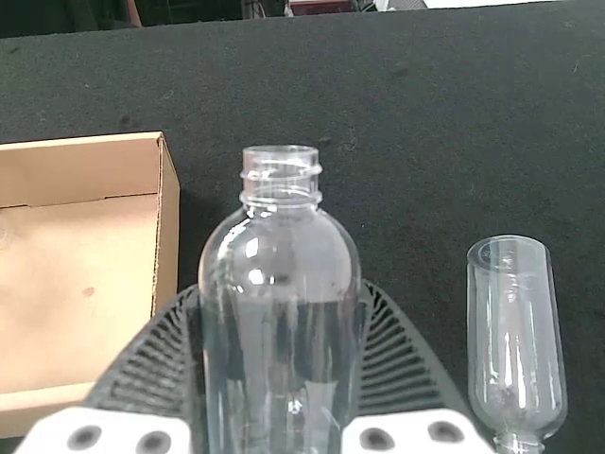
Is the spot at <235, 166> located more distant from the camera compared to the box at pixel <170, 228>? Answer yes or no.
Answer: yes
